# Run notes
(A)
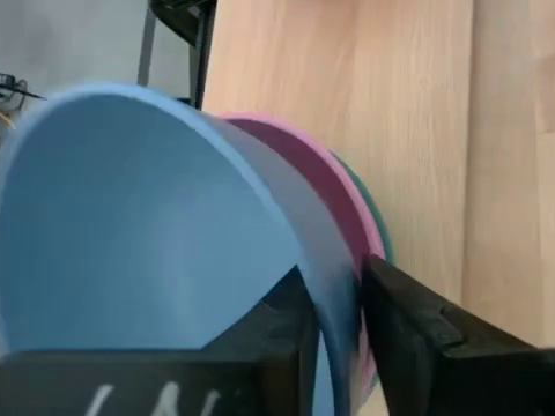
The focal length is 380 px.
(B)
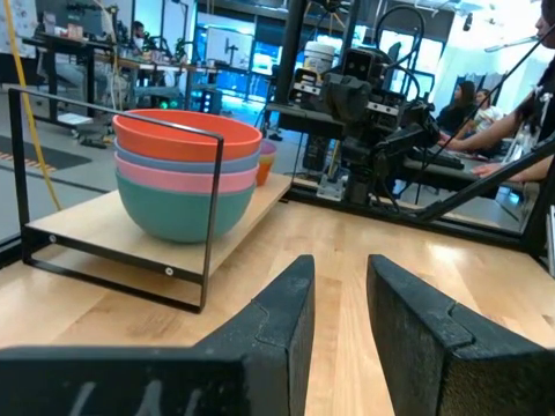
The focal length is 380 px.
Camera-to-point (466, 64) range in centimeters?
Relative to the camera, point (466, 64) sits at a depth of 392 cm.
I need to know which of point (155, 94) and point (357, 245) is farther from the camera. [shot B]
Looking at point (155, 94) and point (357, 245), the one further back is point (155, 94).
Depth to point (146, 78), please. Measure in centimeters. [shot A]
From where the picture was taken, point (146, 78) is about 172 cm away.
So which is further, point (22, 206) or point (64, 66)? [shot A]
For point (22, 206) versus point (64, 66), the deeper object is point (64, 66).
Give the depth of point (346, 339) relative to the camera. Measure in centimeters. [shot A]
Point (346, 339) sits 8 cm from the camera.
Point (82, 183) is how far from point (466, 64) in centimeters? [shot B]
The estimated distance from point (82, 183) to point (466, 64) is 390 cm.
